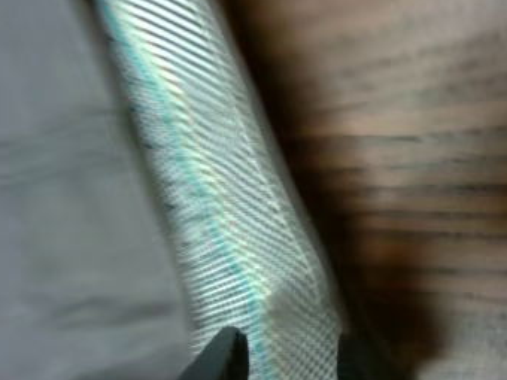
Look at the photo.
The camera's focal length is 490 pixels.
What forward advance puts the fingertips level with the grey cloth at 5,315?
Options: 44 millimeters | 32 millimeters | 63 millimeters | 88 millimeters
88 millimeters
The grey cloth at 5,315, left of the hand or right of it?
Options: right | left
left
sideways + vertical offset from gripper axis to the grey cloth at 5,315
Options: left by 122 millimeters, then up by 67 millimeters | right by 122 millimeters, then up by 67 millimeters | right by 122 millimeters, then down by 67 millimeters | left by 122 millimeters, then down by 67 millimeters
left by 122 millimeters, then down by 67 millimeters
